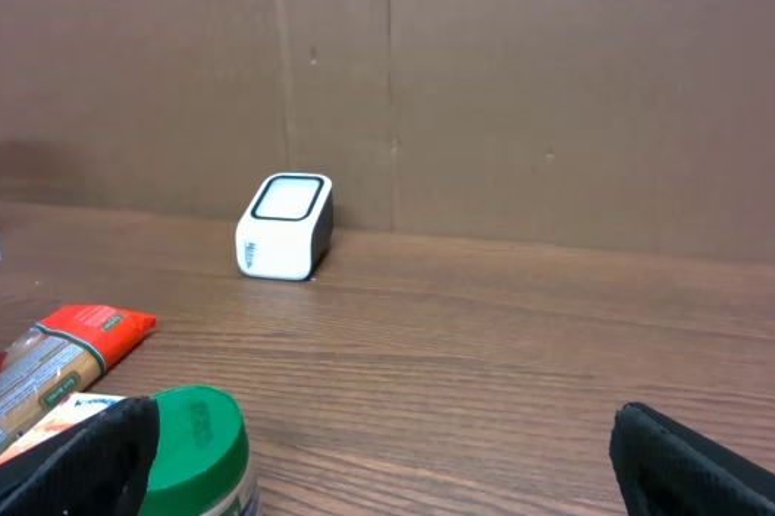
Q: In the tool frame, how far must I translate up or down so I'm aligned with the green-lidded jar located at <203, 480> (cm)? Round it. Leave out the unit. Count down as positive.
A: 11
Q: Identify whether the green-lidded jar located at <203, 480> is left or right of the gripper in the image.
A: left
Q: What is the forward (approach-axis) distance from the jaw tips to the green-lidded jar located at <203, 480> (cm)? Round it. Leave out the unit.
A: 8
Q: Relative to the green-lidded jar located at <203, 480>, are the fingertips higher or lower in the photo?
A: higher
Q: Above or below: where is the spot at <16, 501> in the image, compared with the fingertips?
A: below
